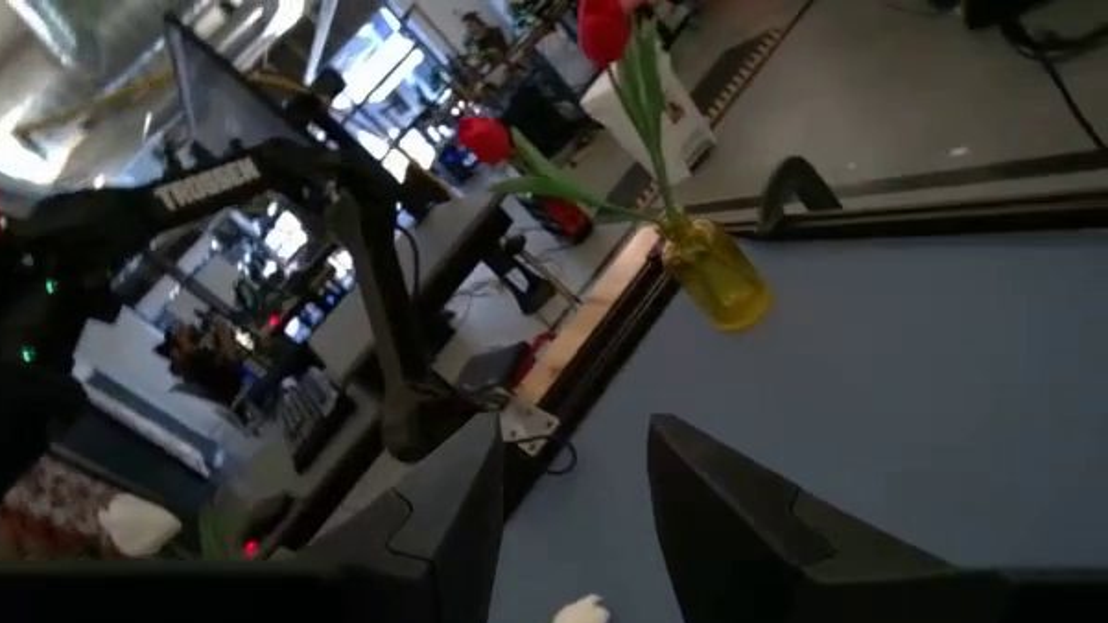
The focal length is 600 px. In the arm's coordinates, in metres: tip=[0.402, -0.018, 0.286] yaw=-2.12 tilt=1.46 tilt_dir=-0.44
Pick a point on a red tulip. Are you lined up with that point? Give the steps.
Red tulip: at (483, 135)
Where the gripper would land if lowered vertically: below the picture
Error right in the picture ≈ -0.053 m
Error up in the picture ≈ 0.421 m
Picture right, in the arm's axes = (cos(yaw), sin(yaw)) = (cos(-2.12), sin(-2.12)) = (-0.522, -0.853)
Picture up, in the arm's axes = (-sin(yaw), cos(yaw)) = (0.853, -0.522)
Move = error right × picture right + error up × picture up = -0.053 × (-0.522, -0.853) + 0.421 × (0.853, -0.522) = (0.387, -0.175) m
New position = tip + move = (0.402, -0.018) + (0.387, -0.175) = (0.789, -0.193) m
Distance to move = √(0.387² + (-0.175)²) = 0.425 m
Lined up (within 0.02 m)? 0.425 ≥ 0.02, so no
